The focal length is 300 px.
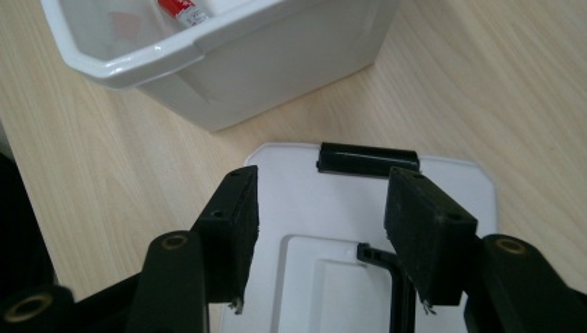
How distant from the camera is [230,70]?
0.16m

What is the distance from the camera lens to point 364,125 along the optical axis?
241 millimetres

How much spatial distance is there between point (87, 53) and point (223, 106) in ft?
0.31

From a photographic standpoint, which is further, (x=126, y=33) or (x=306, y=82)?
(x=126, y=33)

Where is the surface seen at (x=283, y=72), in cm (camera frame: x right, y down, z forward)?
(-0.6, -5.9, 19.0)

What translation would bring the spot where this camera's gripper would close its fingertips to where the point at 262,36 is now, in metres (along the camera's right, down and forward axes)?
(-0.023, -0.068, 0.030)

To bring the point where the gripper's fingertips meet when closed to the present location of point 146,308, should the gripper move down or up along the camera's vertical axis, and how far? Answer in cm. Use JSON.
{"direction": "down", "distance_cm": 1.7}

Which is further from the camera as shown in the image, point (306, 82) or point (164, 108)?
point (164, 108)

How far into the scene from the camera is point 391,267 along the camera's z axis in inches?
6.76

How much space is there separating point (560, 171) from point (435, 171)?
107 mm

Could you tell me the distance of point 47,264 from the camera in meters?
0.32

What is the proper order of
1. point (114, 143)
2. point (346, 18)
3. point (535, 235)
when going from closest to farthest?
point (346, 18) < point (535, 235) < point (114, 143)

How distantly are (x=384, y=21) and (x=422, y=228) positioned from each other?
0.15 metres

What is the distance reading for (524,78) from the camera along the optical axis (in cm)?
23.9

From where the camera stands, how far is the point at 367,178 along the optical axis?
0.21 metres

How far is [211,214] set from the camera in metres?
0.07

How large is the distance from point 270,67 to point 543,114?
0.22 m

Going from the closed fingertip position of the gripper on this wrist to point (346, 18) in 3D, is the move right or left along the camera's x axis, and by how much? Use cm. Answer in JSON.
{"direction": "right", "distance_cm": 2.0}

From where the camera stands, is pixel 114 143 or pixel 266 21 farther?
pixel 114 143

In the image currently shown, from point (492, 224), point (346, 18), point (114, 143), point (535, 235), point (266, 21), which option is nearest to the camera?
point (266, 21)

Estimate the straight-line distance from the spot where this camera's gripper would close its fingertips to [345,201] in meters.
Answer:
0.10

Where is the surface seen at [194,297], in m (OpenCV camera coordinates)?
(-0.017, 0.023, 0.052)

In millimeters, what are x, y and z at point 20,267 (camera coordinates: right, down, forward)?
(-280, 103, 307)

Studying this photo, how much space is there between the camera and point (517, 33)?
0.802ft

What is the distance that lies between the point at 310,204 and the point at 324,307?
6.9 cm

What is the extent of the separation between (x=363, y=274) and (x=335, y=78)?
5.79 inches

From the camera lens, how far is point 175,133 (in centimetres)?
25.2
